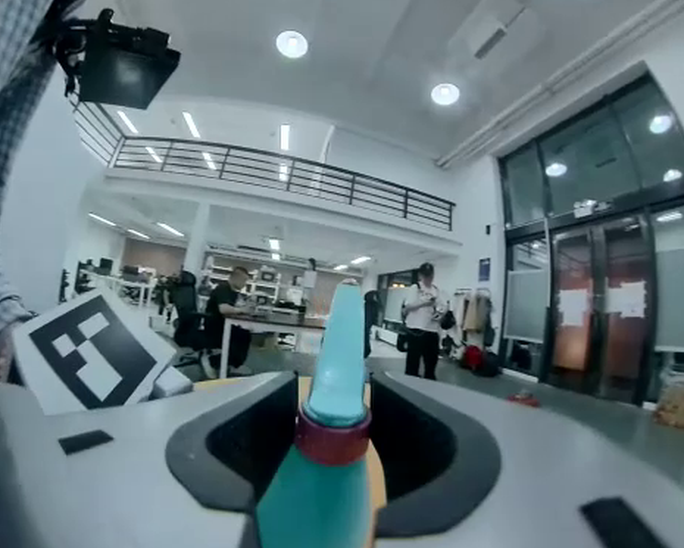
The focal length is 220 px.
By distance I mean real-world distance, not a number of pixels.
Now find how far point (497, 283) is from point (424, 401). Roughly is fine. 4.8 metres
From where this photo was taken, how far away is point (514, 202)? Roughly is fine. 3.9 metres
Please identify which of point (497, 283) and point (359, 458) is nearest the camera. point (359, 458)
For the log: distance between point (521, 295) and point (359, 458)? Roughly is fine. 4.8 metres
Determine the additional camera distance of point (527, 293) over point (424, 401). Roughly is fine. 3.4 metres
